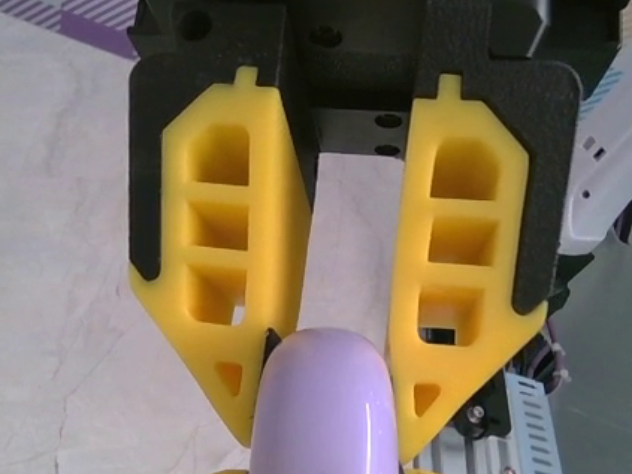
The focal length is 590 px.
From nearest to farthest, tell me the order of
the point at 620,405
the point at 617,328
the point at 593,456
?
the point at 593,456 → the point at 620,405 → the point at 617,328

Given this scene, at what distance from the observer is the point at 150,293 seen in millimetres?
102

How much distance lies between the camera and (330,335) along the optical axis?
0.079 m

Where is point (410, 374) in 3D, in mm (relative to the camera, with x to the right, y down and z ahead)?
(16, 23, 96)

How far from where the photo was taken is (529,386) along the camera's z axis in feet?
1.701

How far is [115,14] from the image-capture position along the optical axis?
0.704 m

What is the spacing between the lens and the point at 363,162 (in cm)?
67.4

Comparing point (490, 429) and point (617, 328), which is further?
point (617, 328)

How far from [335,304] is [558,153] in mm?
421

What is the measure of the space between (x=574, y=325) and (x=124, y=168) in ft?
1.548

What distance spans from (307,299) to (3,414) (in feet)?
0.799

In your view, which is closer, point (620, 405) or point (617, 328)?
point (620, 405)

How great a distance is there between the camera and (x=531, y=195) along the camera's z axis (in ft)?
0.307

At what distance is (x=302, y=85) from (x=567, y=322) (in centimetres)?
55.6

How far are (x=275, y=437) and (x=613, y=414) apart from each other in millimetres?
559

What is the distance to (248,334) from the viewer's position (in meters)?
0.100

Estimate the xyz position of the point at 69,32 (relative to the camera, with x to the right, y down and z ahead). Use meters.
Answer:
(-0.296, -0.245, 0.724)

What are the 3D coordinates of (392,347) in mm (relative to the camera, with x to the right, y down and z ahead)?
(13, 18, 97)

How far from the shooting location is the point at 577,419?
512 millimetres

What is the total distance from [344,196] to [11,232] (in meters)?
0.314

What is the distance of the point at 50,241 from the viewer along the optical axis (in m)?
0.451

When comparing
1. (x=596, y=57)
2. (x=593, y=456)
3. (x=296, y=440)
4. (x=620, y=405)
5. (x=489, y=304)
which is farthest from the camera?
(x=620, y=405)

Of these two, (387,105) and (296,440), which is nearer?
(296,440)
